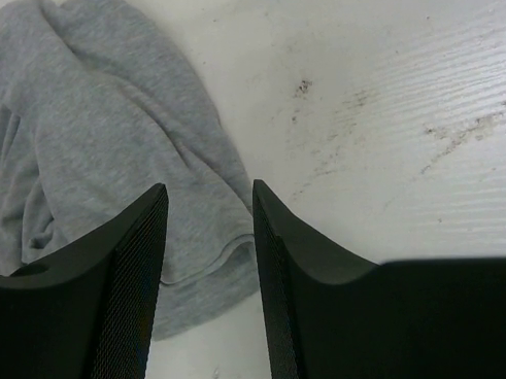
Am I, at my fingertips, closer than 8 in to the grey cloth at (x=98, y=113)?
Yep

